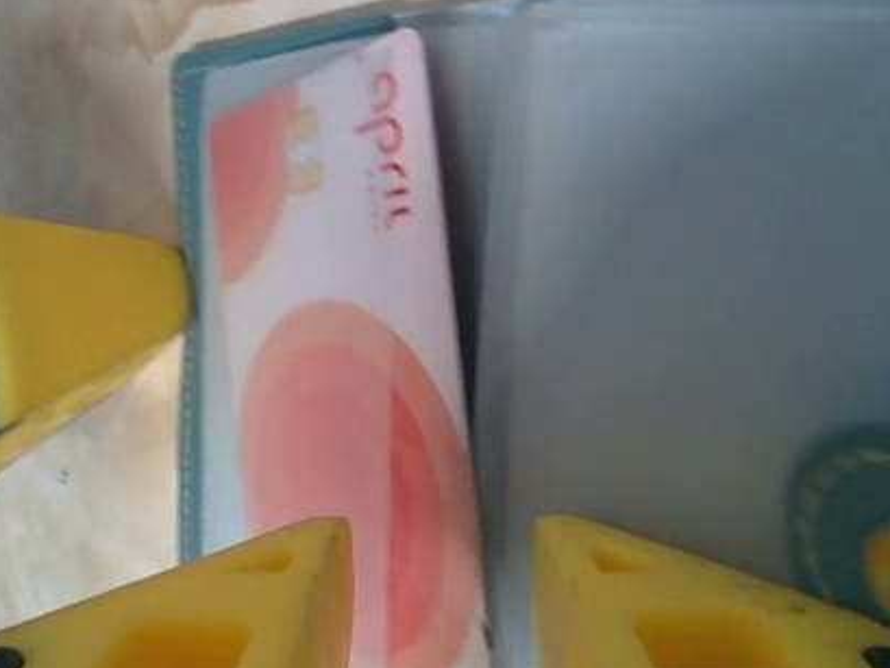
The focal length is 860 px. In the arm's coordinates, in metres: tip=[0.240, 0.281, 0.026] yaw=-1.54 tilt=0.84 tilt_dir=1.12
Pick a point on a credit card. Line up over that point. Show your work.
Credit card: at (331, 423)
Going straight down, the gripper lands at: (482, 540)
Offset right in the image ≈ -0.028 m
Offset up in the image ≈ 0.007 m
Image right, in the arm's axes = (cos(yaw), sin(yaw)) = (cos(-1.54), sin(-1.54)) = (0.031, -1.000)
Image up, in the arm's axes = (-sin(yaw), cos(yaw)) = (1.000, 0.031)
Move = offset right * image right + offset up * image up = -0.028 * (0.031, -1.000) + 0.007 * (1.000, 0.031) = (0.006, 0.028) m
Target = tip + move = (0.240, 0.281) + (0.006, 0.028) = (0.246, 0.309) m
Length of the move = sqrt(0.006^2 + 0.028^2) = 0.029 m
Lined up before the move (within 0.02 m)? 0.029 >= 0.02, so no
